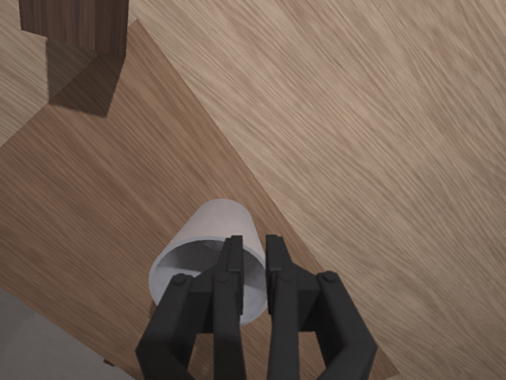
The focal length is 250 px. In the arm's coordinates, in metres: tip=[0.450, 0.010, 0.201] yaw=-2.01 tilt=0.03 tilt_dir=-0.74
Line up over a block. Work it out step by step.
Block: at (79, 22)
Where the gripper would land: (251, 167)
Error right in the picture ≈ -0.103 m
Error up in the picture ≈ 0.111 m
Picture right, in the arm's axes = (cos(yaw), sin(yaw)) = (cos(-2.01), sin(-2.01)) = (-0.425, -0.905)
Picture up, in the arm's axes = (-sin(yaw), cos(yaw)) = (0.905, -0.425)
Move = error right × picture right + error up × picture up = -0.103 × (-0.425, -0.905) + 0.111 × (0.905, -0.425) = (0.144, 0.046) m
Target = tip + move = (0.450, 0.010) + (0.144, 0.046) = (0.594, 0.056) m
Distance to move = √(0.144² + 0.046²) = 0.151 m
Lined up before the move (within 0.02 m)? 0.151 ≥ 0.02, so no
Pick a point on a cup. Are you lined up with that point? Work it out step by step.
Cup: at (206, 252)
Where the gripper would land: (251, 167)
Error right in the picture ≈ -0.049 m
Error up in the picture ≈ -0.087 m
Picture right, in the arm's axes = (cos(yaw), sin(yaw)) = (cos(-2.01), sin(-2.01)) = (-0.425, -0.905)
Picture up, in the arm's axes = (-sin(yaw), cos(yaw)) = (0.905, -0.425)
Move = error right × picture right + error up × picture up = -0.049 × (-0.425, -0.905) + (-0.087) × (0.905, -0.425) = (-0.058, 0.081) m
Target = tip + move = (0.450, 0.010) + (-0.058, 0.081) = (0.392, 0.091) m
Distance to move = √((-0.058)² + 0.081²) = 0.100 m
Lined up (within 0.02 m)? 0.100 ≥ 0.02, so no
